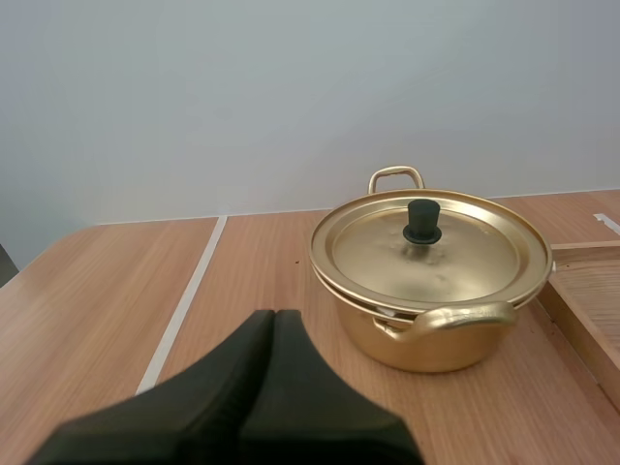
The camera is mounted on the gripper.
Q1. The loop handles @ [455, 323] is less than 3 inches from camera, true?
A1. No

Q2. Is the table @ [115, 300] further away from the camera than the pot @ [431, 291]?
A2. Yes

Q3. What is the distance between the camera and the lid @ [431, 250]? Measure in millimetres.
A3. 265

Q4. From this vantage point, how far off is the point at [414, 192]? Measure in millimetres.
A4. 352

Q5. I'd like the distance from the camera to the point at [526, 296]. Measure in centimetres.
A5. 21.7

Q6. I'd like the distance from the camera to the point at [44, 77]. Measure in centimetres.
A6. 42.2

